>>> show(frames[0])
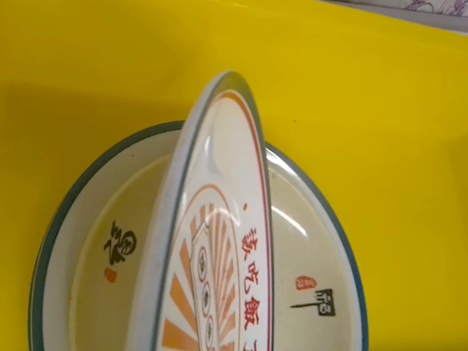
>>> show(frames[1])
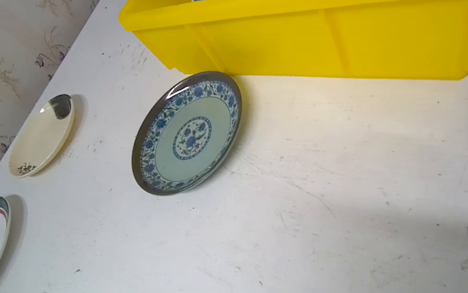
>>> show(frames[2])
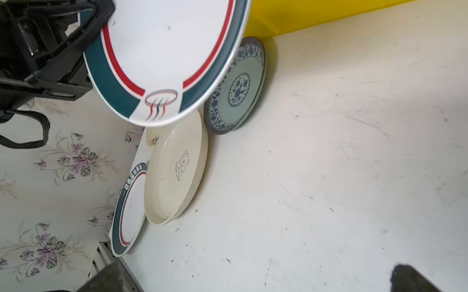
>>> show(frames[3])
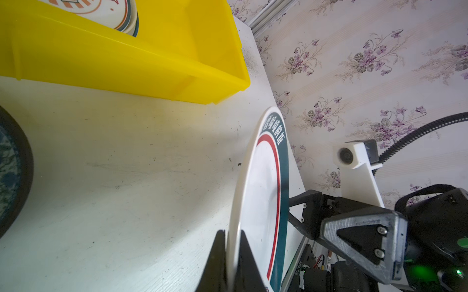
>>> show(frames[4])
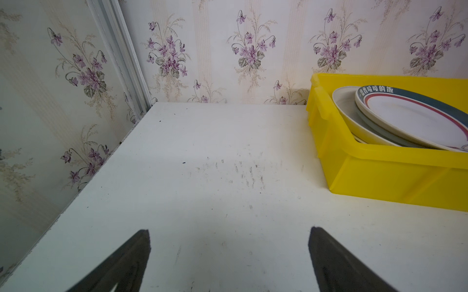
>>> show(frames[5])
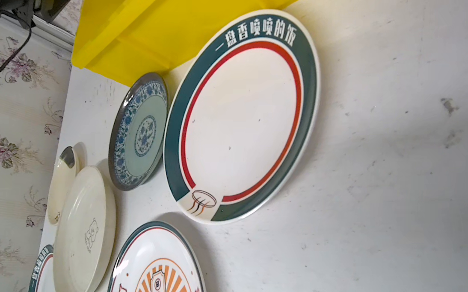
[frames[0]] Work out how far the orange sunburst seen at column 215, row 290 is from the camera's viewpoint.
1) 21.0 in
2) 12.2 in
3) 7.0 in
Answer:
3
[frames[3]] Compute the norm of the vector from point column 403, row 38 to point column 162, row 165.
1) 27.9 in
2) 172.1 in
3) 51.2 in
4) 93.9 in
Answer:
1
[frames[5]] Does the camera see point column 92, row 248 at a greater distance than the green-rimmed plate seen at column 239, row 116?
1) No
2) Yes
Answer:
2
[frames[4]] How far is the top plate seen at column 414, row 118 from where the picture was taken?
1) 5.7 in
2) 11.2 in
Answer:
2
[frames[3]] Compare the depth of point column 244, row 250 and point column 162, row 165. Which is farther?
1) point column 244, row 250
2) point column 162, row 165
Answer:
2
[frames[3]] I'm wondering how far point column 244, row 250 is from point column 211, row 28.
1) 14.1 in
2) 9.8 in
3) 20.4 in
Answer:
1
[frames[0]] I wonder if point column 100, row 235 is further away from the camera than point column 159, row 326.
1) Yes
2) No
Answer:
1
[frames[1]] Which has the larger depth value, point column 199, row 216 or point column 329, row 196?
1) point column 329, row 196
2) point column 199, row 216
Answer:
2
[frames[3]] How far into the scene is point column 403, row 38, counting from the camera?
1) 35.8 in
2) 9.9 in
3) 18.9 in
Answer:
3
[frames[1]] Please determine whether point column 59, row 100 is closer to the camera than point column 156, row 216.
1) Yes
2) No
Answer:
2
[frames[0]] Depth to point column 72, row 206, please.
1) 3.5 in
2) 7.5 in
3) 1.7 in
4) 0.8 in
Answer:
2
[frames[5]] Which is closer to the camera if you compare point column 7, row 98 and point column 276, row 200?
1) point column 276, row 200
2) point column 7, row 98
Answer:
1
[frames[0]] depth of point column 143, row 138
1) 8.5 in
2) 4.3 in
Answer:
1
